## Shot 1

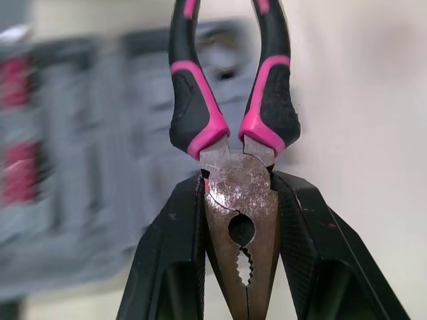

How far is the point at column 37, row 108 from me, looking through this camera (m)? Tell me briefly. Depth: 0.21 m.
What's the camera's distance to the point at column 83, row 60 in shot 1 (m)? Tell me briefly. The point at column 83, row 60 in shot 1 sits about 0.22 m away.
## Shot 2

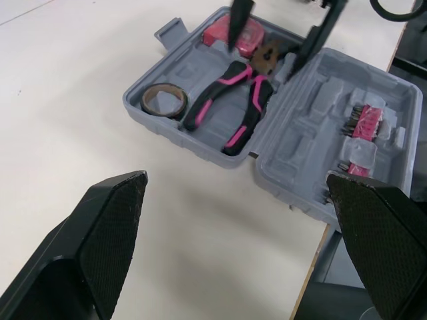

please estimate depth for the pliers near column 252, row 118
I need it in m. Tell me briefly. 0.23 m, roughly.
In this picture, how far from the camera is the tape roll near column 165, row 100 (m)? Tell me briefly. 0.24 m, roughly.
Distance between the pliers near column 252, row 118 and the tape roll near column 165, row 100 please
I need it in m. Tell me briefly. I get 0.08 m.
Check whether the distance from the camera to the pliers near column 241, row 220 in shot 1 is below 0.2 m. yes
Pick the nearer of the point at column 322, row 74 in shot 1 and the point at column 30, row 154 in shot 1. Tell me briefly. It's the point at column 30, row 154 in shot 1.
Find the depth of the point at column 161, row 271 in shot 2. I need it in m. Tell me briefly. Looks like 0.17 m.
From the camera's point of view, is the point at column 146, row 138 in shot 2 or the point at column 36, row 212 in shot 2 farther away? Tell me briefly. I'd go with the point at column 146, row 138 in shot 2.
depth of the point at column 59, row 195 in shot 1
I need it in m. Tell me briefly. I'd say 0.20 m.
